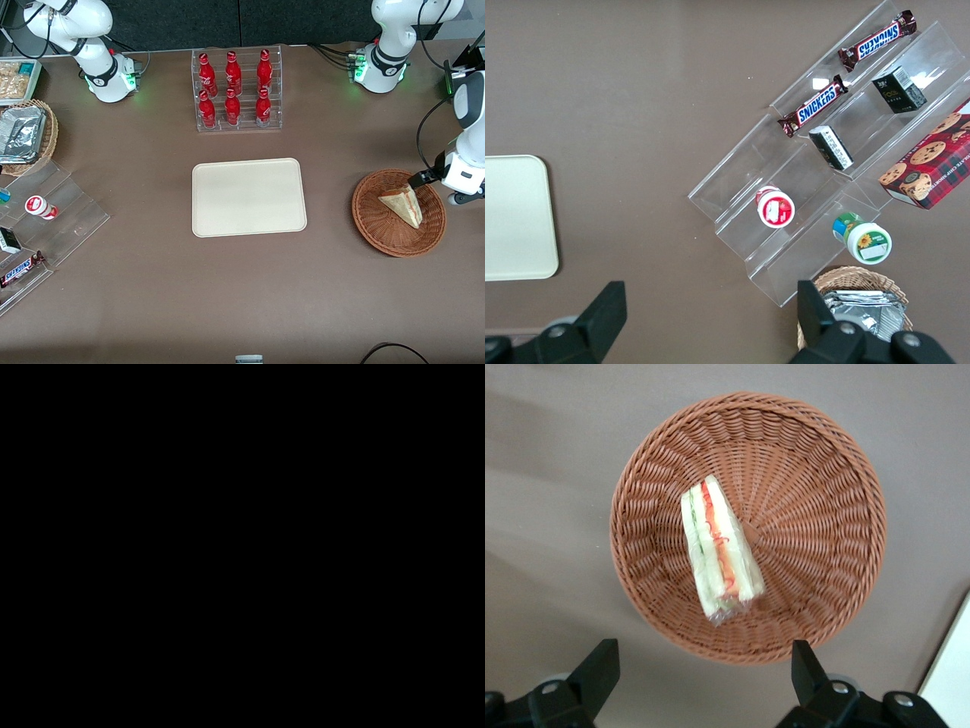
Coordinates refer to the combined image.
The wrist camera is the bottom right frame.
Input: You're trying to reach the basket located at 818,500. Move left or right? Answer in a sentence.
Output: I'm going with right.
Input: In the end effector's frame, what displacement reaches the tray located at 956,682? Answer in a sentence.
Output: I'd say 31.6 centimetres right, 16.1 centimetres down and 20.3 centimetres forward.
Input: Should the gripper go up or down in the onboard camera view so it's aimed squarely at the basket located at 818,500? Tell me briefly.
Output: Looks like up.
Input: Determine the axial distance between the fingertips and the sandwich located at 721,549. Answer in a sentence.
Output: The sandwich located at 721,549 is 11.5 centimetres ahead.
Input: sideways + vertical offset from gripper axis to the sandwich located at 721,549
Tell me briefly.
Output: About 0.5 centimetres right and 3.4 centimetres up.
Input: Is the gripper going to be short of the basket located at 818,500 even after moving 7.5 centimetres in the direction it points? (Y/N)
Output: Y
